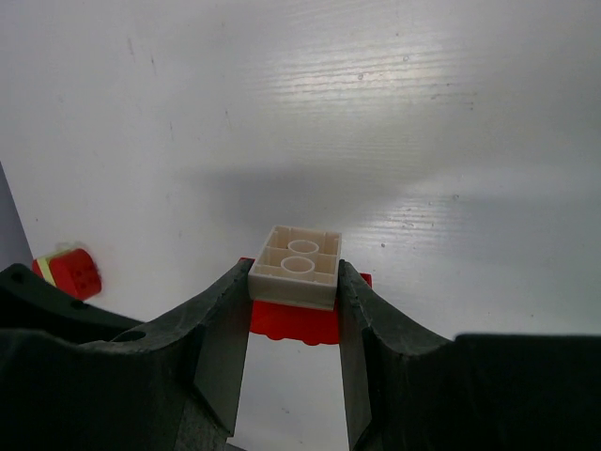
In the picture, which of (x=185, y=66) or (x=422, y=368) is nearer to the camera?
(x=422, y=368)

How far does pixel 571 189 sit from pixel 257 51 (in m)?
0.22

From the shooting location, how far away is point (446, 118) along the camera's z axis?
0.23 meters

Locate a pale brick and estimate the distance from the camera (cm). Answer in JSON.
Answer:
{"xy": [295, 266], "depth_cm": 14.5}

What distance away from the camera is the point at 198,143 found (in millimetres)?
315

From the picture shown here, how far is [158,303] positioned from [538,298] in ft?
1.20

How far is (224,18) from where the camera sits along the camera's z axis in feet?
0.88

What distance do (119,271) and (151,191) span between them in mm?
128

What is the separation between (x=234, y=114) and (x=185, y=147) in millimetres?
62

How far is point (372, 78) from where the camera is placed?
9.34 inches

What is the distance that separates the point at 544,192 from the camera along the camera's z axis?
217 mm

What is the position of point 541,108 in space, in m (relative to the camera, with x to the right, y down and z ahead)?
(0.130, -0.064, 0.204)

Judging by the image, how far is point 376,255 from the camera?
27.7 cm

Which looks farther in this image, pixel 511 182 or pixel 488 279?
pixel 488 279

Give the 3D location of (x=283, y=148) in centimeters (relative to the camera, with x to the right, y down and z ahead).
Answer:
(-1.9, -5.7, 28.2)

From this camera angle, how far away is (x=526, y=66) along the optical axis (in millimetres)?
201

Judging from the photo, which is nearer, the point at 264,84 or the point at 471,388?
the point at 471,388

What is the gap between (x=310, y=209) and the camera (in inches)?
11.37
